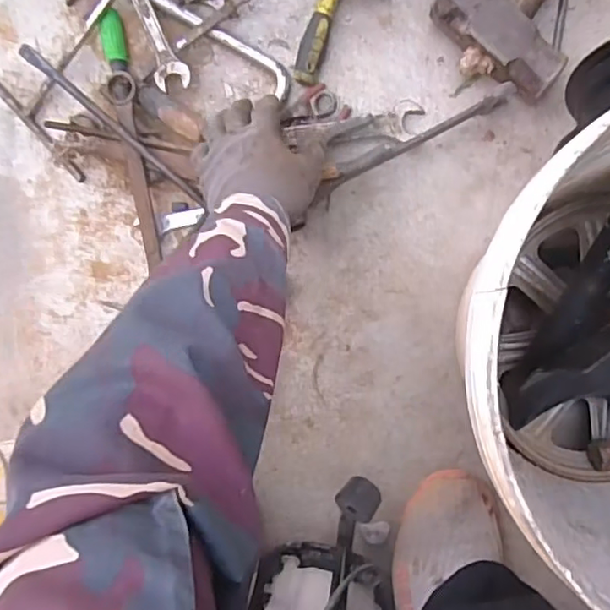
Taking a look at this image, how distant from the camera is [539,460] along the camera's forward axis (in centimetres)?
52.8

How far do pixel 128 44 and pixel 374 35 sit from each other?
26.3cm

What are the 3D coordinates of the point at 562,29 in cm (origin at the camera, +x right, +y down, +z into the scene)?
(27.1, -28.8, 60.1)

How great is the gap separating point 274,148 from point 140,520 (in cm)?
35.0

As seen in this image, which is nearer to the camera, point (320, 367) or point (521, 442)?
point (521, 442)

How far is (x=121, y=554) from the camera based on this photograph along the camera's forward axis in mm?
242

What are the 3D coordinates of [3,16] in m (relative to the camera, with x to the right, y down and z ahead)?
(-0.321, -0.312, 0.688)

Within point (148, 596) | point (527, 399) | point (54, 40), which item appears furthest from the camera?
point (54, 40)

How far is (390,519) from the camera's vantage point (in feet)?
2.099

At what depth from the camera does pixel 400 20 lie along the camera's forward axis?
624 mm

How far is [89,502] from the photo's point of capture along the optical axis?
259mm

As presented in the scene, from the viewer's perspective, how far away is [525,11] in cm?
57.8

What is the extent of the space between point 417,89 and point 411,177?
9.3 centimetres

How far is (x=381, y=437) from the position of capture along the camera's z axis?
2.085 ft

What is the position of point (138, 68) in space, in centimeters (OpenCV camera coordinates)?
(-17.5, -25.4, 66.7)

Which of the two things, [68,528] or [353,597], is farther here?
[353,597]

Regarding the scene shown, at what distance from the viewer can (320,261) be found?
64.7 centimetres

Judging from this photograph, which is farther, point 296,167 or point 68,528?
point 296,167

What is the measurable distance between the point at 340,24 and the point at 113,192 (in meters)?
0.305

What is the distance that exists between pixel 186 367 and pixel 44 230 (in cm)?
45.6

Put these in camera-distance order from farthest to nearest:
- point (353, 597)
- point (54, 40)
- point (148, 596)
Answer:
1. point (54, 40)
2. point (353, 597)
3. point (148, 596)

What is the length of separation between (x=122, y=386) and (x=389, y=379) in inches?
14.26

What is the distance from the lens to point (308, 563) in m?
0.620
